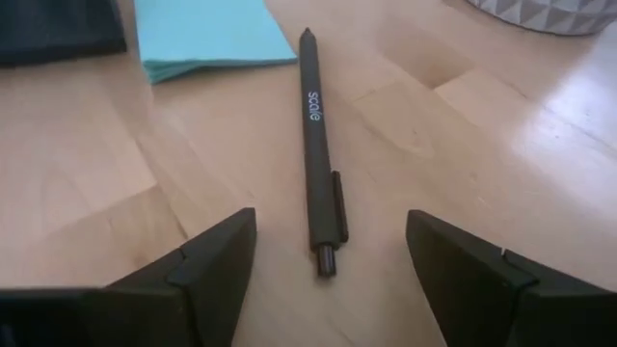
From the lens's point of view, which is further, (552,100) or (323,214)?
(552,100)

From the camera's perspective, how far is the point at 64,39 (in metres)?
0.150

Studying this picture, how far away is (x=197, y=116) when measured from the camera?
13.5cm

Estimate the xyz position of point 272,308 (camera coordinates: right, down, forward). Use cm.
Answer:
(-1.0, 3.9, 8.9)

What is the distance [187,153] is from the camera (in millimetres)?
122

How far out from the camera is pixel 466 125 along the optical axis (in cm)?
14.3

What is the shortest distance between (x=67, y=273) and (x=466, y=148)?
0.499ft

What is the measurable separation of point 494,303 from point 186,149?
112 millimetres

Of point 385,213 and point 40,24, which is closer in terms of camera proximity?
point 385,213

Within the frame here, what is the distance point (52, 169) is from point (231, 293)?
90mm

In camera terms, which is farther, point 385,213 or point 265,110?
point 265,110

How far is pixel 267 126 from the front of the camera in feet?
0.440

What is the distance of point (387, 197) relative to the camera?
4.56 inches

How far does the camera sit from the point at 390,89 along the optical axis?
0.156 metres

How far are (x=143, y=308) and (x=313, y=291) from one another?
60mm

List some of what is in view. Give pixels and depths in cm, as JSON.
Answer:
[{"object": "dark pen", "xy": [318, 145], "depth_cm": 12.4}]

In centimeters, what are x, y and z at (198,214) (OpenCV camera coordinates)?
(-3.8, 1.4, 10.6)

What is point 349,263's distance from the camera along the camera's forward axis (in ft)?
0.325
